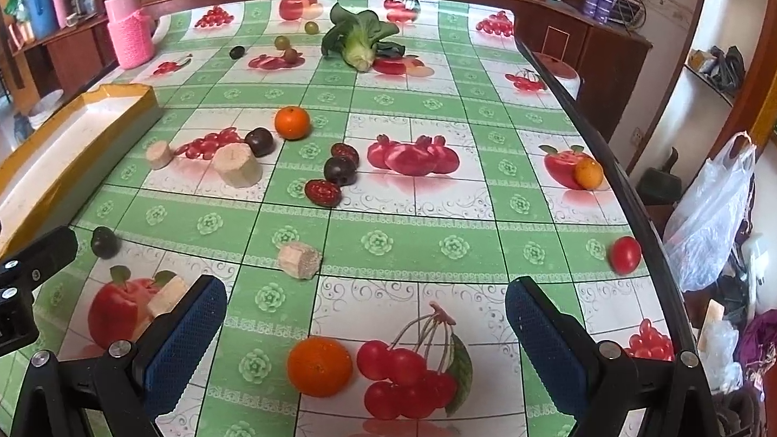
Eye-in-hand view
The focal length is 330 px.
Scanning the image column by column from right to left, which do you reach first, the beige chunk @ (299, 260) or the small orange fruit @ (587, 170)?

the small orange fruit

If the arm must stay on the far side of the beige chunk from the small orange fruit @ (587, 170), which side of the beige chunk should it be on, right or left?

left

If the image is revealed gradually from the bottom up, which of the beige chunk or the small orange fruit @ (587, 170) appears last?

the small orange fruit

If y coordinates were measured upward from the bottom edge of the photo, which of the beige chunk or the small orange fruit @ (587, 170) would have the smaller y?

the beige chunk

